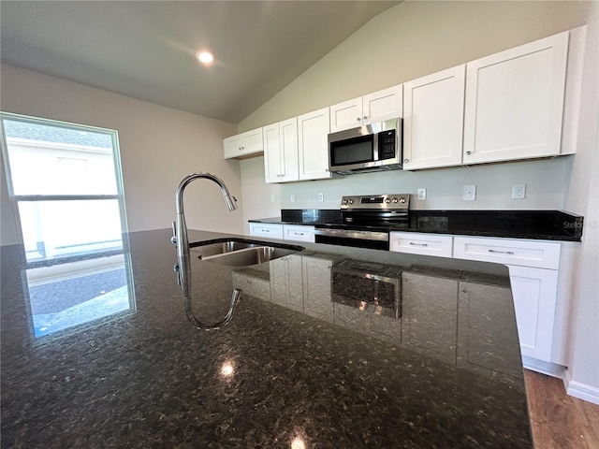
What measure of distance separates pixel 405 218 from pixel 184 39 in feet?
8.72

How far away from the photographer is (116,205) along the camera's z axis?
291cm

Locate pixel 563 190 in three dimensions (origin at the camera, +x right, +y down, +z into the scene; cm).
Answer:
(189, -24, 180)

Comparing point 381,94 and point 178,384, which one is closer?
point 178,384

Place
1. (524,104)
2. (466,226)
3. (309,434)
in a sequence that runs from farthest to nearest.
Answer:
(466,226) → (524,104) → (309,434)

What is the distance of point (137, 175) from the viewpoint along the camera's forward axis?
3.03 m

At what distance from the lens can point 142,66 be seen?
2508mm

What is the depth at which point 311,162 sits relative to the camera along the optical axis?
2805mm

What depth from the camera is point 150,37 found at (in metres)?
2.22

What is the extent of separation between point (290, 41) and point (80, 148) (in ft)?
8.11

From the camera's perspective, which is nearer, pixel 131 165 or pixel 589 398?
pixel 589 398

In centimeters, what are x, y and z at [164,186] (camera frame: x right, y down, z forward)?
(-176, -49, 328)

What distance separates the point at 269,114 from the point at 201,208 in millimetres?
1668

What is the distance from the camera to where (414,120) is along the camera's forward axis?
6.90 ft

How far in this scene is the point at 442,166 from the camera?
2066 millimetres

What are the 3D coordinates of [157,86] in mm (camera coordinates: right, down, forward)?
(-1591, -1549, 2832)

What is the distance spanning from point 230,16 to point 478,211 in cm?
271

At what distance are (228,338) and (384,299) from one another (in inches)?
14.3

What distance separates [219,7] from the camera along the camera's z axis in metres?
2.09

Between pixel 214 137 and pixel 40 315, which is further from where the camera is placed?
pixel 214 137

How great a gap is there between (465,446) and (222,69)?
10.9ft

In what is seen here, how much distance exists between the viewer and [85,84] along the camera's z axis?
2584 mm

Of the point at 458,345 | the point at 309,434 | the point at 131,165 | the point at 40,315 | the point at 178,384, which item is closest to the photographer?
the point at 309,434
